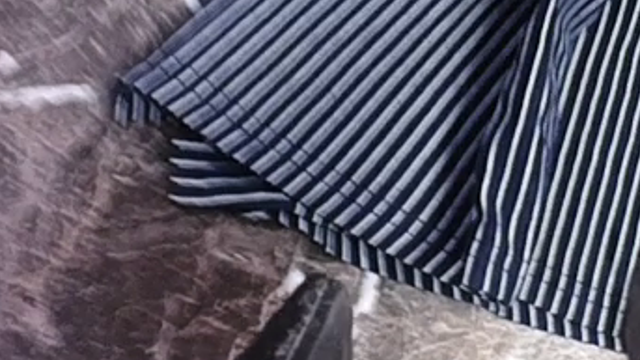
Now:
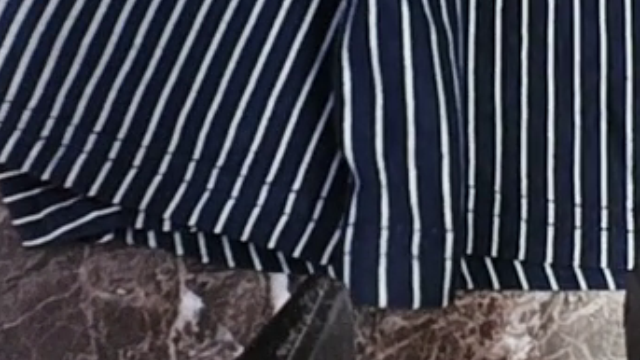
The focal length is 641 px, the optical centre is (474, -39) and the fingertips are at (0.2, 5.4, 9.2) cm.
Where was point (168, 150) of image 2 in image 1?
[335, 168]
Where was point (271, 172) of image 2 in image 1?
[406, 204]
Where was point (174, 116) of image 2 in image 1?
[346, 148]
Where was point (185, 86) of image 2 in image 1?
[360, 131]
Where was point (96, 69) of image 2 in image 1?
[297, 97]
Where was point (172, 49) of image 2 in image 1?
[357, 103]
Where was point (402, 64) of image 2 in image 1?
[520, 162]
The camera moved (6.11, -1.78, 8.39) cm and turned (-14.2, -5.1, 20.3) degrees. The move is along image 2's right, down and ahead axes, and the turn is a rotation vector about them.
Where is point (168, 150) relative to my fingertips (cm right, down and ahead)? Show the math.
Match in image 1: (335, 168)
Lens distortion: too large to triangulate
Depth by eye ≈ 13.5 cm
Right of the camera ≈ -7.2 cm
Down from the camera ≈ 4.4 cm
From the fingertips = (right, down, depth) − fingertips = (-7.2, 4.4, 13.5) − (0.2, 5.4, 9.2) = (-7.4, -1.0, 4.3) cm
Would the fingertips close on that exact spot? no
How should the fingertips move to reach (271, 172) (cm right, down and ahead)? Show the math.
Match in image 1: (406, 204)
Lens distortion: large, but it has little effect on this depth
Corrected for the turn = (406, 204) rotated by (14.2, 5.1, -20.3) degrees = (521, 36)
Shift in x = 521 − 271 = 250 px
Pixels from centre = 521 − 474 = 47 px
Depth = (focal length × move right − pixels from centre × move ahead) ÷ shift = (641 × 6.11 − 47 × 8.39) ÷ 250 = (3916.51 − 394.33) ÷ 250 = 3522.18 ÷ 250 = 14.1 cm
Right of the camera ≈ -4.8 cm
Down from the camera ≈ 5.0 cm
From the fingertips = (right, down, depth) − fingertips = (-4.8, 5.0, 14.1) − (0.2, 5.4, 9.2) = (-5.0, -0.4, 4.9) cm
Would the fingertips close on that exact spot? no
